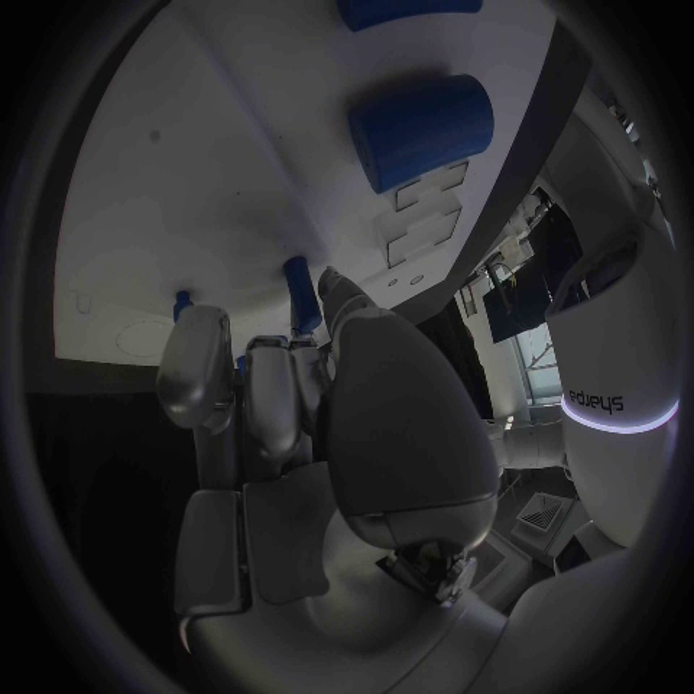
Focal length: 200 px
Please compare the surface at [393, 282] and the surface at [431, 300] and say which is nearer to the camera.
Answer:
The surface at [393, 282].
From this vantage point, how far off is the surface at [265, 266]?
Answer:
0.12 metres.
how far away is the surface at [437, 242] from the camera in this shot
Answer:
0.17 metres.
does the surface at [493, 372] sit closer to the lens than the surface at [456, 197] does
Return a boolean.
Answer:
False
From the camera, how far is the surface at [233, 224]?
Answer:
0.08 metres.
what is distance between the surface at [493, 372] and the surface at [437, 242]
Answer:
4.73 metres.
